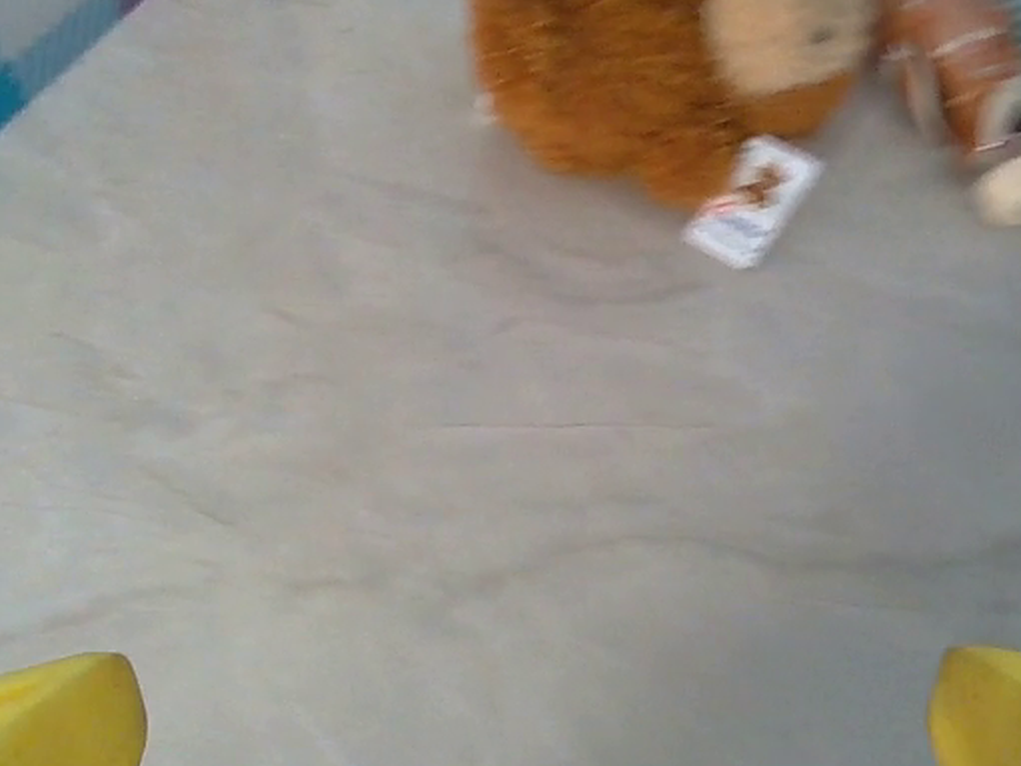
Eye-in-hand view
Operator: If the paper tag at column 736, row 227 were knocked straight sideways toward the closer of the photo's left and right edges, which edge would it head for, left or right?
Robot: right
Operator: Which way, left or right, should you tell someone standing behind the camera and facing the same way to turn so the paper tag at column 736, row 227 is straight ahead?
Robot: right
